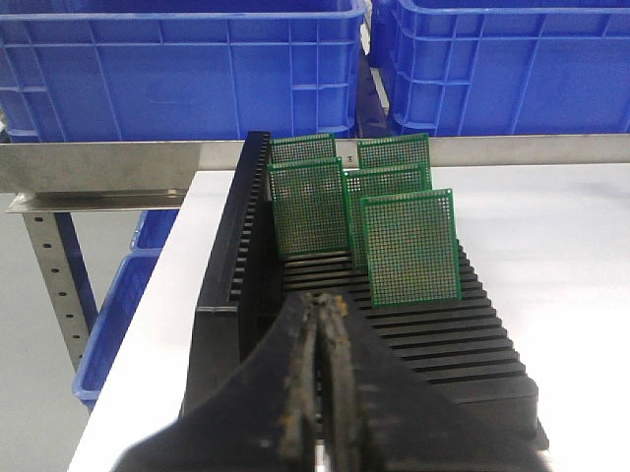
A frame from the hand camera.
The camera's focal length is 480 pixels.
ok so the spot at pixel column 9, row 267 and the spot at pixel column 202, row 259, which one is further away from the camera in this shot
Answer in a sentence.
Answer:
I'd go with the spot at pixel column 9, row 267.
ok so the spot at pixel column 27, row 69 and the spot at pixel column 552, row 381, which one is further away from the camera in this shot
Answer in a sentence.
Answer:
I'd go with the spot at pixel column 27, row 69.
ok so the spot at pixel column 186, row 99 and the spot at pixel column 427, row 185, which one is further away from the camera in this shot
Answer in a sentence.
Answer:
I'd go with the spot at pixel column 186, row 99.
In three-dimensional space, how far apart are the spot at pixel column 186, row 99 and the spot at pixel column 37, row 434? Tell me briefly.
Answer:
About 0.783 m.
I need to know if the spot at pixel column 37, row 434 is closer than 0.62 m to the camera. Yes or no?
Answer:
no
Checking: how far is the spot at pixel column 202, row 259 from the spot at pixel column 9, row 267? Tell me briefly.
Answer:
Close to 1.212 m.
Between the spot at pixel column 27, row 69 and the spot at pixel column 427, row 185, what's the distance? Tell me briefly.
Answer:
0.440 m
